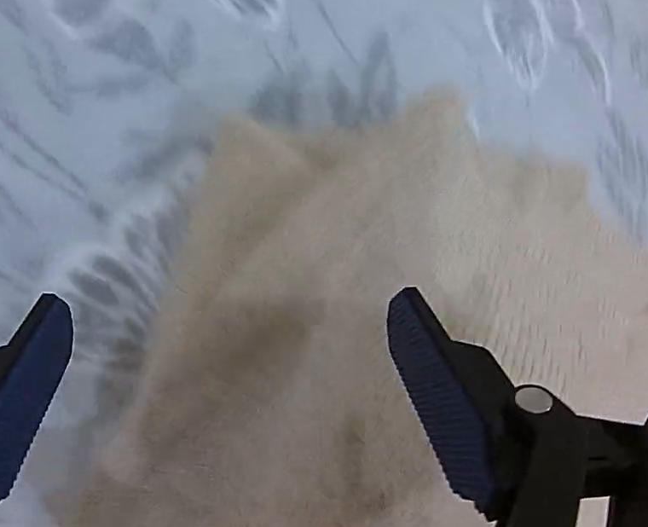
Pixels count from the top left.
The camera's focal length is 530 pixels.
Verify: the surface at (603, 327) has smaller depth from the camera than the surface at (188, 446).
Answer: no
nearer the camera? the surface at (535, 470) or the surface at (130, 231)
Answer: surface at (535, 470)
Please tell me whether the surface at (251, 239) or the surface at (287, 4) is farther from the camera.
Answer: surface at (287, 4)
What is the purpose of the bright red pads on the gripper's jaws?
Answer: The pads are dark blue, not red.
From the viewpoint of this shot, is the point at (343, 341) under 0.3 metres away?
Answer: yes
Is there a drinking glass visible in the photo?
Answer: No, there is not.
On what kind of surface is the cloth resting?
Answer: It is resting on a pale bluish-grey surface with a leafy, plant-like pattern.
